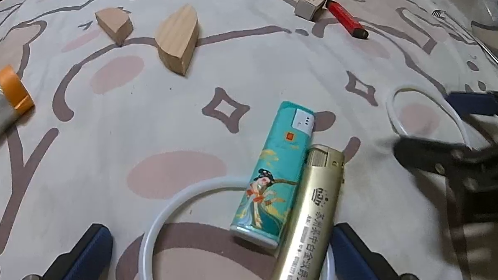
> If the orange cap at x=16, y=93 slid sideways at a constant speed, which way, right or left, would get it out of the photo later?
right
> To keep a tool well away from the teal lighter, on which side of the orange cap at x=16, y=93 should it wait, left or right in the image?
left
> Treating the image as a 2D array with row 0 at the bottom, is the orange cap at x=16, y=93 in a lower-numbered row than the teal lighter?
no
